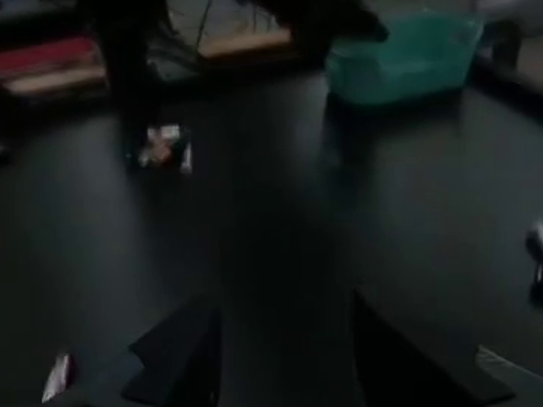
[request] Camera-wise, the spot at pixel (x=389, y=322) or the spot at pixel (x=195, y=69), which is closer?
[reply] the spot at pixel (x=389, y=322)
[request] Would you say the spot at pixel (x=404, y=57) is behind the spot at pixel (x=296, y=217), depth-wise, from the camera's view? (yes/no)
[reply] yes
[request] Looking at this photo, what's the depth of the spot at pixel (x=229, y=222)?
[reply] 36.6 centimetres
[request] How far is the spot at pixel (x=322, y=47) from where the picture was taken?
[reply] 39.2 centimetres
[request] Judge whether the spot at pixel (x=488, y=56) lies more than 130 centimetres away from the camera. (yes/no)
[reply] no
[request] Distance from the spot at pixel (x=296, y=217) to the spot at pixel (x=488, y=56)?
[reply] 37.2 centimetres
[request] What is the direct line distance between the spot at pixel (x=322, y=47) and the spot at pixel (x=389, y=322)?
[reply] 34.0 centimetres
